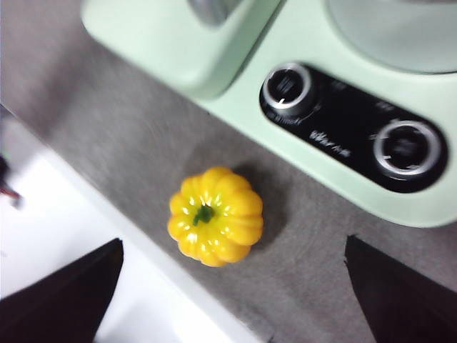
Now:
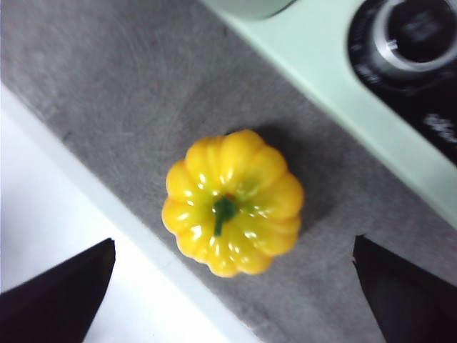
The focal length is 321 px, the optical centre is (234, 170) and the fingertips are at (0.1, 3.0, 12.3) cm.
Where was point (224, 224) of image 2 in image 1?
[206, 225]
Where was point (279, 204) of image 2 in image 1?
[240, 206]
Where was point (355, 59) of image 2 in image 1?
[265, 110]
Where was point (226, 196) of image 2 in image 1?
[205, 205]
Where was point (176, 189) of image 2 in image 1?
[177, 208]
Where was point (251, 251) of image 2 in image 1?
[226, 243]
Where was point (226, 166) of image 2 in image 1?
[204, 187]
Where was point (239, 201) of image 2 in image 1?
[213, 207]
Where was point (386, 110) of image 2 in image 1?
[290, 135]
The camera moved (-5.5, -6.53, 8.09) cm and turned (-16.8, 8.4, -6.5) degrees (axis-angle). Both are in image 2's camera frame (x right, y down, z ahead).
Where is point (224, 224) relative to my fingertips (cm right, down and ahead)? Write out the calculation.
Same point in image 1: (206, 225)
Lens distortion: small
Without the rotation = (206, 225) rotated by (16.8, -8.4, 6.5) degrees = (157, 124)
Shift in y = 124 - 224 = -100 px
Pixels from centre = 124 - 170 = -46 px
Depth = (focal length * move down - pixels from centre * move ahead) / shift = (321 * (-6.53) - (-46) * 8.09) / (-100) = (-2096.13 - (-372.14)) / (-100) = -1723.99 / (-100) = 17.2 cm
Right of the camera = (x - centre x) * depth / focal length = (224 - 234) * 17.2 / 321 = -0.5 cm
Down from the camera = (y - centre y) * depth / focal length = (224 - 170) * 17.2 / 321 = 2.9 cm
Offset = (right, down, depth) - fingertips = (-0.5, 2.9, 17.2) - (0.1, 3.0, 12.3) = (-0.6, -0.1, 4.9) cm
Would closing now pinch that exact spot? no
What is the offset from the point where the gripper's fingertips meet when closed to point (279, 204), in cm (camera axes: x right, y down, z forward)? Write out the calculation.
Same point in image 1: (240, 206)
Lens distortion: small
Without the rotation = (240, 206) rotated by (16.8, -8.4, 6.5) degrees = (194, 109)
Shift in y = 109 - 204 = -95 px
Pixels from centre = 109 - 170 = -61 px
Depth = (focal length * move down - pixels from centre * move ahead) / shift = (321 * (-6.53) - (-61) * 8.09) / (-95) = (-2096.13 - (-493.49)) / (-95) = -1602.64 / (-95) = 16.9 cm
Right of the camera = (x - centre x) * depth / focal length = (279 - 234) * 16.9 / 321 = 2.4 cm
Down from the camera = (y - centre y) * depth / focal length = (204 - 170) * 16.9 / 321 = 1.8 cm
Offset = (right, down, depth) - fingertips = (2.4, 1.8, 16.9) - (0.1, 3.0, 12.3) = (2.3, -1.2, 4.6) cm
Would closing now pinch that exact spot? no
